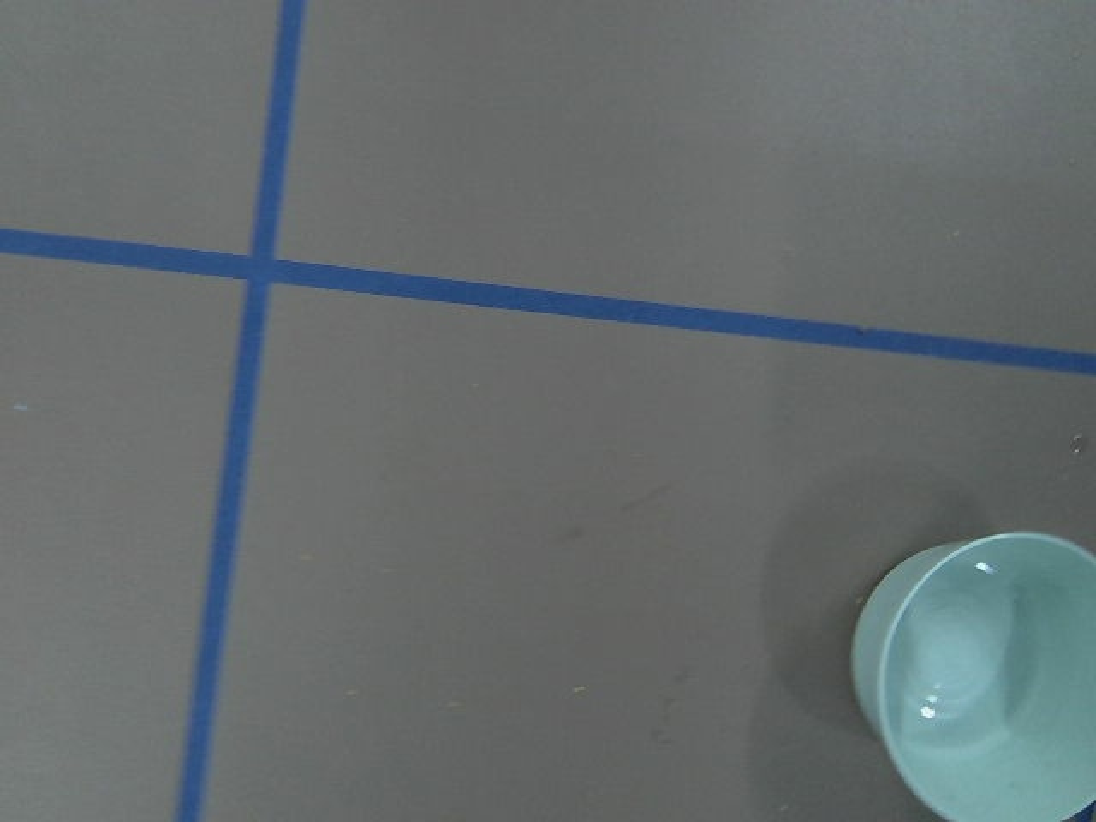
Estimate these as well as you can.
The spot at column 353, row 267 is 0.000 m above the tabletop.
